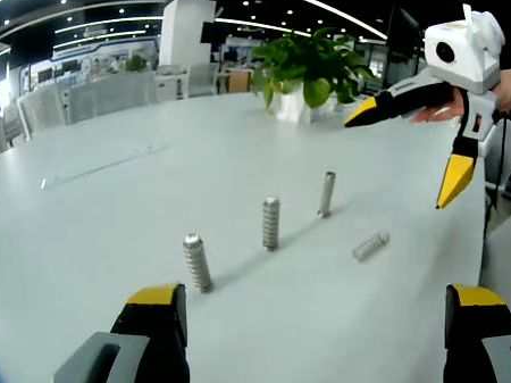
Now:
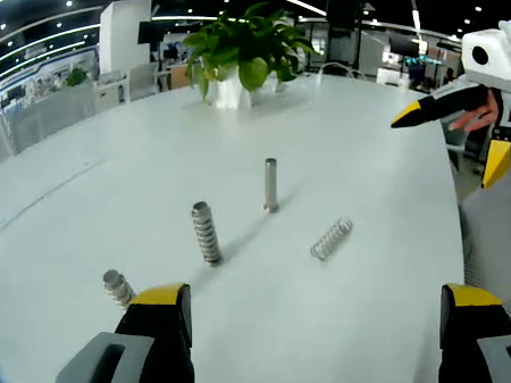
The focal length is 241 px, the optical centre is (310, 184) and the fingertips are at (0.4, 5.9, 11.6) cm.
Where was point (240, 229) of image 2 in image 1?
[293, 227]
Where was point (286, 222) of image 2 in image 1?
[335, 227]
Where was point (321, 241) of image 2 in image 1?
[363, 246]
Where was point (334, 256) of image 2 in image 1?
[371, 261]
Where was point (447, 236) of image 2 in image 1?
[469, 261]
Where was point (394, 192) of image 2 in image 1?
[430, 216]
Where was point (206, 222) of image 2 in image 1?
[274, 213]
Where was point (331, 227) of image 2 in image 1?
[372, 236]
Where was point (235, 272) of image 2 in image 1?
[284, 263]
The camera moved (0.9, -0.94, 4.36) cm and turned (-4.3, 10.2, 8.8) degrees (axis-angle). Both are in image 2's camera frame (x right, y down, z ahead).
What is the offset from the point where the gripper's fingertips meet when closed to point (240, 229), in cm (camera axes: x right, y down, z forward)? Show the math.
Same point in image 1: (293, 227)
Lens distortion: too large to triangulate
Depth: about 22.6 cm
Right of the camera: about -6.9 cm
Down from the camera: about 4.4 cm
From the fingertips = (right, down, depth) - fingertips = (-6.9, 4.4, 22.6) - (0.4, 5.9, 11.6) = (-7.3, -1.5, 11.0) cm
Between the fingers? no
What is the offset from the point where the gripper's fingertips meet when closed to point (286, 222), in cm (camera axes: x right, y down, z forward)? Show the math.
Same point in image 1: (335, 227)
Lens distortion: too large to triangulate
Depth: about 24.1 cm
Right of the camera = (x - centre x) * depth / focal length = (286 - 310) * 24.1 / 241 = -2.4 cm
Down from the camera = (y - centre y) * depth / focal length = (222 - 184) * 24.1 / 241 = 3.8 cm
From the fingertips = (right, down, depth) - fingertips = (-2.4, 3.8, 24.1) - (0.4, 5.9, 11.6) = (-2.8, -2.1, 12.5) cm
Between the fingers? no
